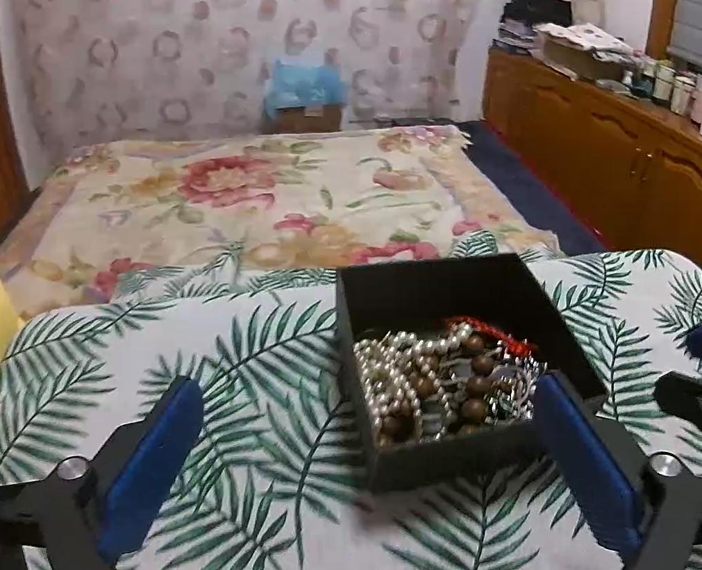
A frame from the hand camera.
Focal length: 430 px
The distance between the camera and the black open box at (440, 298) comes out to 287 mm.
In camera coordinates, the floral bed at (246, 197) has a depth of 1016 mm.
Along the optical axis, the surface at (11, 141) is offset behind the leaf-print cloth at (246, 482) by 744 mm.
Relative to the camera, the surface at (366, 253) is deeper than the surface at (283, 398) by 578 mm.
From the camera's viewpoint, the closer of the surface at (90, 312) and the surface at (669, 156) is the surface at (90, 312).
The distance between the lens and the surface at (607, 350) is 283 mm.
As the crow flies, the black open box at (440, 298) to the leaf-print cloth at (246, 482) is 172 mm.
